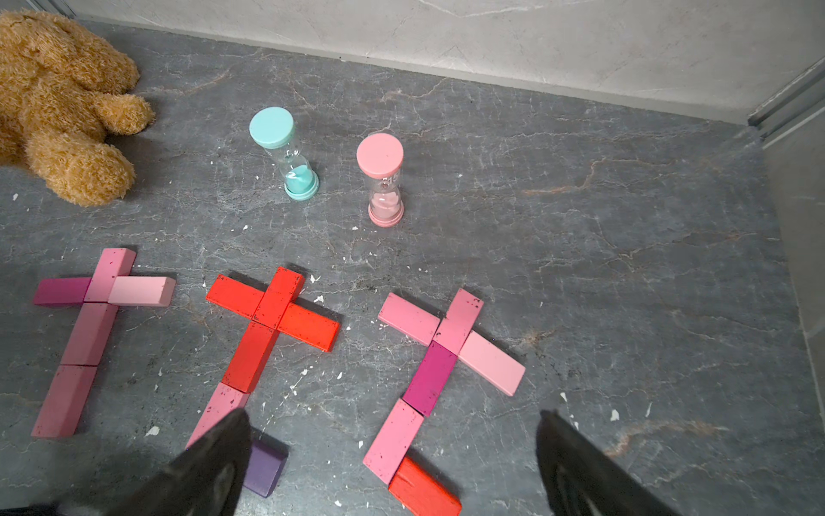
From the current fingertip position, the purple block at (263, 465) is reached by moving 5 inches to the left, 7 inches down and 4 inches forward.
